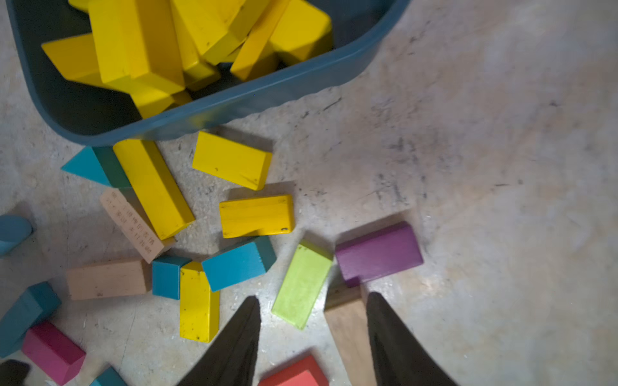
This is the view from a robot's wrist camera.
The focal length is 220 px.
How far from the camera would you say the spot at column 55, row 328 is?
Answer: Around 9.4 in.
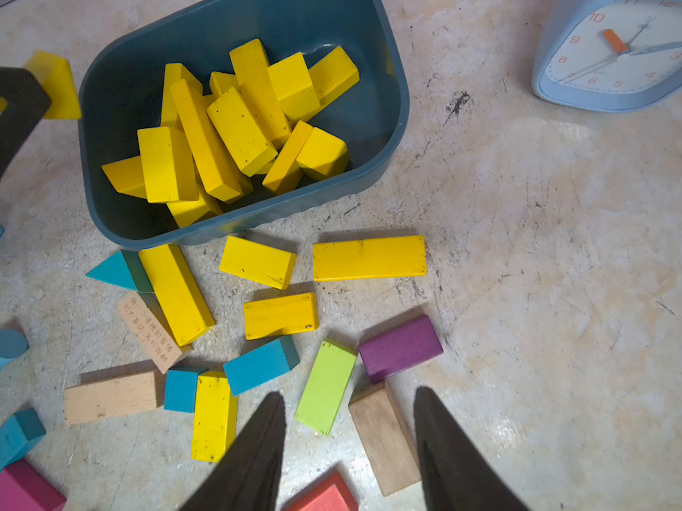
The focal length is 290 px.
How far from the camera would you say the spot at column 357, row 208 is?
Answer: Around 9.9 in.
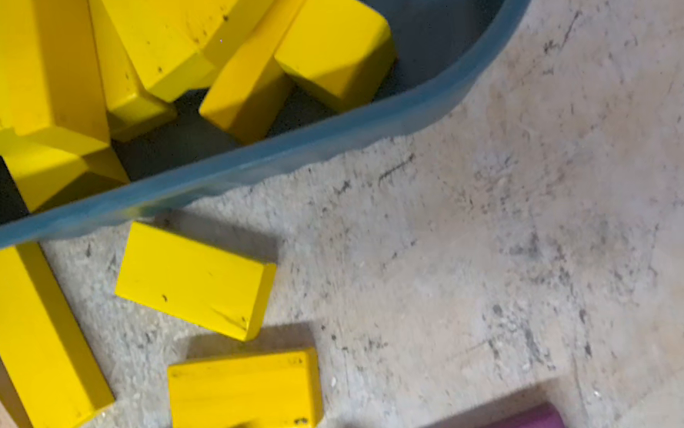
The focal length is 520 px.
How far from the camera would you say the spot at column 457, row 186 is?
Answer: Around 8.0 in.
